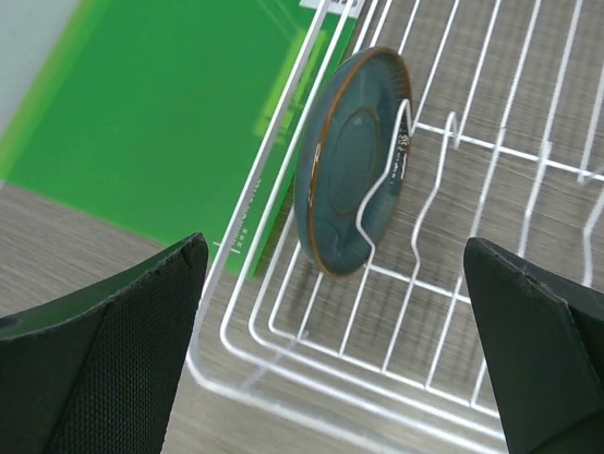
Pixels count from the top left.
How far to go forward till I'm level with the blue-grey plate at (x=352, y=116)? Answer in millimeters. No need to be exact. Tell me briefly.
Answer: Roughly 111 millimetres ahead of the tips.
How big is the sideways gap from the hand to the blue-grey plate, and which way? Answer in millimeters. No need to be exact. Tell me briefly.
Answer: About 6 millimetres to the right, I think.
